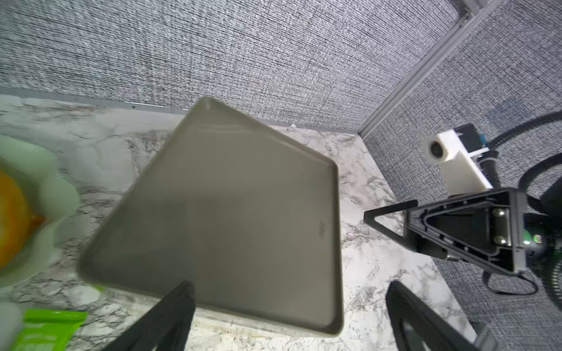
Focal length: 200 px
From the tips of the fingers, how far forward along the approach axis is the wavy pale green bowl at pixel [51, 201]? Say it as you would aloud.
one hundred fifty-five millimetres
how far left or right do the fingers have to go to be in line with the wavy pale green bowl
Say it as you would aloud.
three hundred eight millimetres left
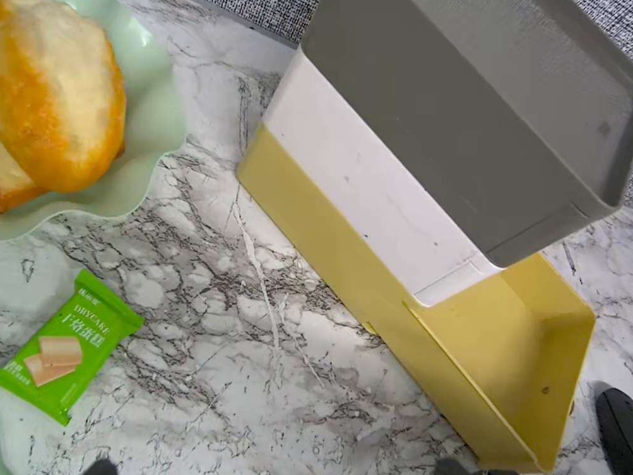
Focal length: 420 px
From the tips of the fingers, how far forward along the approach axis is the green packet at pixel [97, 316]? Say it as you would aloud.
one hundred sixty-nine millimetres
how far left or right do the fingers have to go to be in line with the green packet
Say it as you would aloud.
one hundred ten millimetres left
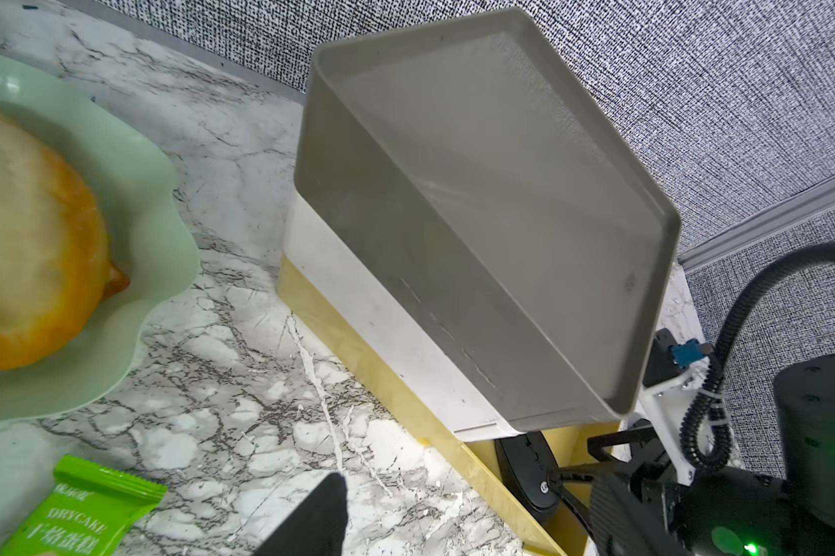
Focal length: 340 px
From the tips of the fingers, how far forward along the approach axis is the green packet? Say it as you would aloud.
forty millimetres
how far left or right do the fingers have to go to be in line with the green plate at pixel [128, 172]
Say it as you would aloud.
two hundred twenty-four millimetres left
